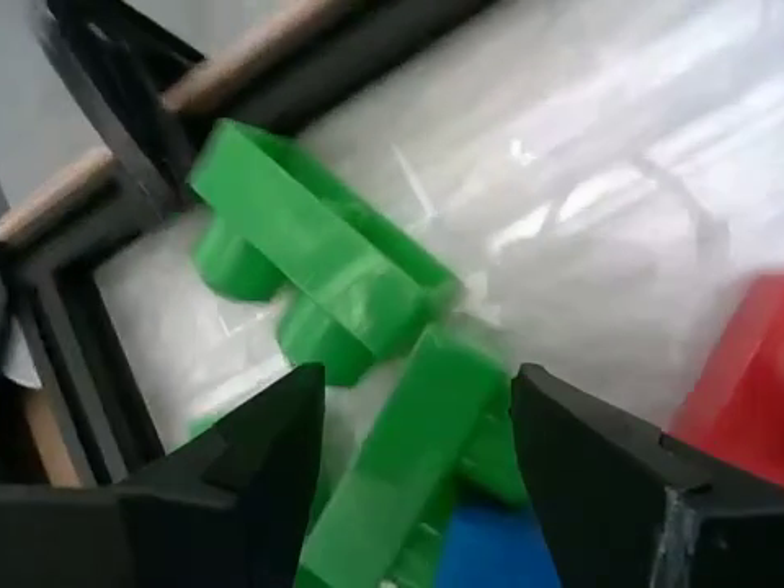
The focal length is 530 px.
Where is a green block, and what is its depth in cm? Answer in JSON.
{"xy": [299, 231], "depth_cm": 13.2}
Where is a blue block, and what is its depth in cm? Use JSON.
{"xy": [495, 549], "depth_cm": 12.0}
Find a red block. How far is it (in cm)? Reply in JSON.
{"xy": [775, 414], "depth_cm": 10.9}
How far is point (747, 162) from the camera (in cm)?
12.8
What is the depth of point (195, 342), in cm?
18.0
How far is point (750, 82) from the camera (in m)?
0.13
